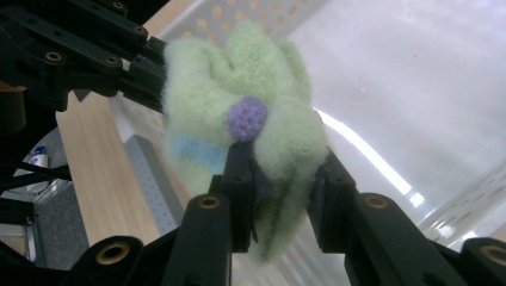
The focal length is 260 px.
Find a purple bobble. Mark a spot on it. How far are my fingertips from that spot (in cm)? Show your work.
Where the fingertips would meet: pixel (273, 158), depth ≈ 11.2 cm
Purple bobble: pixel (248, 112), depth ≈ 9.6 cm
Ahead = object depth - fingertip depth = 9.6 - 11.2 = -1.6 cm
Right of the fingertips ≈ -1.0 cm
Down from the fingertips ≈ -1.8 cm
Straight-line distance = √(ahead² + right² + down²) = √((-1.6)² + (-1.0)² + (-1.8)²) = 2.6 cm
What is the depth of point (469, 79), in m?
0.181
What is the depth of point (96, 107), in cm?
32.8
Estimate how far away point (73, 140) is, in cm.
32.0
